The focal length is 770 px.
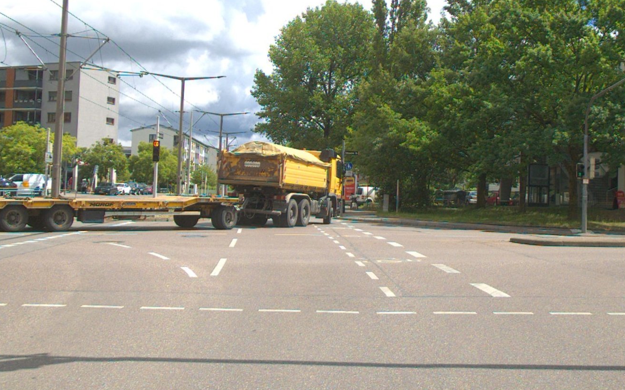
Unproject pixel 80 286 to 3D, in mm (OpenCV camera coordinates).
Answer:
(-3243, 1218, 10849)

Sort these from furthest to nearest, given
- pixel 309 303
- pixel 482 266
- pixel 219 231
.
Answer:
1. pixel 219 231
2. pixel 482 266
3. pixel 309 303

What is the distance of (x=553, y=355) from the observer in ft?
22.3

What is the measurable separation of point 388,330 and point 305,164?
73.4 feet

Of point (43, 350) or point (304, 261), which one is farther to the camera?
point (304, 261)

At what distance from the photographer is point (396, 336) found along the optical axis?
25.0 ft

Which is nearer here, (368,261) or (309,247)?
(368,261)

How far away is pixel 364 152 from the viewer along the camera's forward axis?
4799 centimetres

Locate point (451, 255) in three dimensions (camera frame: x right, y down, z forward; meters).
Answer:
(3.06, 1.27, 16.82)

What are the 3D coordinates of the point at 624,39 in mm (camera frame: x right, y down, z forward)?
(13553, -6474, 32742)

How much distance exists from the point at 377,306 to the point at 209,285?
2.77 metres

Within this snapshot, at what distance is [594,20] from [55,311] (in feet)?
112

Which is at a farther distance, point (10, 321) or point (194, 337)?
point (10, 321)

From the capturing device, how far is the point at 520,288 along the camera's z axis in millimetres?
11205

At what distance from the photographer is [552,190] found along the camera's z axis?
6403cm

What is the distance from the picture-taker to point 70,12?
3101cm

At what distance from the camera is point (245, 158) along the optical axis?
93.3 ft

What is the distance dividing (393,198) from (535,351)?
135 ft

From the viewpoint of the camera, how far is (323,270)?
44.8 ft

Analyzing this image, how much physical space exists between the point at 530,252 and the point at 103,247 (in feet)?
32.5

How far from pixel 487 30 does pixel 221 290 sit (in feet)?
100

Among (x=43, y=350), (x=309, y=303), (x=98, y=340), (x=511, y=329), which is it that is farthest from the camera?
(x=309, y=303)

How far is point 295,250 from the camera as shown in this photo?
57.6ft
